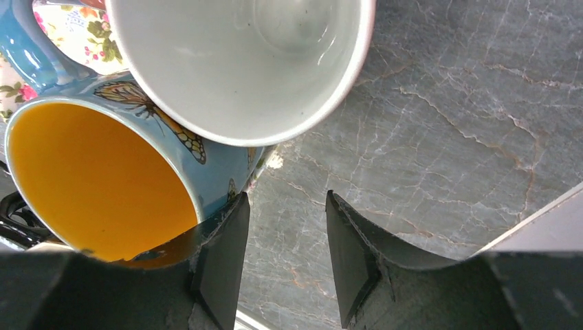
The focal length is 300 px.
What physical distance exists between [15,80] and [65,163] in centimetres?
16.6

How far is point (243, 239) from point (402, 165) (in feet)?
0.44

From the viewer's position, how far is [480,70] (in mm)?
172

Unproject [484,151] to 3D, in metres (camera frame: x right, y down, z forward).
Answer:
(0.127, -0.009, 0.193)

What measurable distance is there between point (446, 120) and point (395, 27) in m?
0.07

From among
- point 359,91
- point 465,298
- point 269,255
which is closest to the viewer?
point 465,298

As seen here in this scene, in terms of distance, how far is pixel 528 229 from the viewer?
0.21 meters

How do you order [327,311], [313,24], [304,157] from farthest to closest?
[327,311], [304,157], [313,24]

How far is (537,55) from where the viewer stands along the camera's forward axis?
16.2 centimetres

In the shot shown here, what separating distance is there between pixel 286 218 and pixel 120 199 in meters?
0.13

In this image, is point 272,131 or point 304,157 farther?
point 304,157

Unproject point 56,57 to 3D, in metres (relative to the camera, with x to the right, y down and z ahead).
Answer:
(-0.085, -0.039, 0.107)

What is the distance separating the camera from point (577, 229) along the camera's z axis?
0.20 m

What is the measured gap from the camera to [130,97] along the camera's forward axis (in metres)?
0.10

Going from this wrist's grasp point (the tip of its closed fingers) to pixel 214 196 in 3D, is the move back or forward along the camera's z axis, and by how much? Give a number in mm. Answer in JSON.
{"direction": "back", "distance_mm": 30}

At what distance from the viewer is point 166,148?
99mm

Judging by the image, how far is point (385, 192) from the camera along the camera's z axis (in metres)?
0.22

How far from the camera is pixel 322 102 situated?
0.317ft

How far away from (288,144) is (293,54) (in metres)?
0.07

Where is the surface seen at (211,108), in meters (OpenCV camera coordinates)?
(-0.029, -0.021, 0.110)

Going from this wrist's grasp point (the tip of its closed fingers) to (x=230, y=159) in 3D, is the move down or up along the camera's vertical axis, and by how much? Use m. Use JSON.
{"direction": "up", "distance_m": 0.019}

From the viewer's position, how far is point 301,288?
291 mm

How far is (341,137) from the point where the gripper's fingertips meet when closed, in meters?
0.08

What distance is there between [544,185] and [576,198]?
0.071 ft

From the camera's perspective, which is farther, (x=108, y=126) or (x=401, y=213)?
(x=401, y=213)

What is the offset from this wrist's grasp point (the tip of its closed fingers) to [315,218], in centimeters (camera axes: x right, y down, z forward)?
(2.3, 2.7, 9.8)

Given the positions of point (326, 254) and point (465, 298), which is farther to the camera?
point (326, 254)
